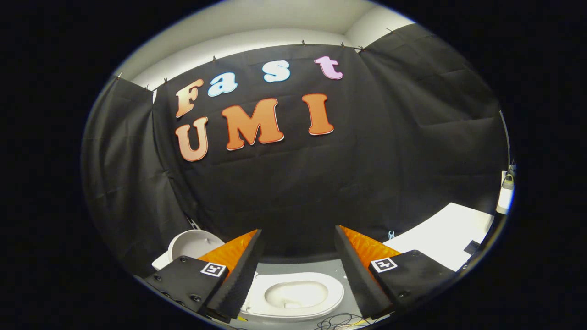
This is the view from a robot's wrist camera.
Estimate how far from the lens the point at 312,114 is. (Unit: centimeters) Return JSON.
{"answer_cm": 88.7}
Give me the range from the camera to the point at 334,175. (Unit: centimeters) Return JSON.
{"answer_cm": 93.8}
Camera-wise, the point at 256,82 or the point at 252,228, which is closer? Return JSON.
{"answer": "point at 256,82"}
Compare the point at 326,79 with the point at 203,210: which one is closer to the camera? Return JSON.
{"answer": "point at 326,79"}
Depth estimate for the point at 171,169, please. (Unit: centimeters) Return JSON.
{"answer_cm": 90.7}
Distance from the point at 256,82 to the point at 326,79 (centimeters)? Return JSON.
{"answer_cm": 49.2}
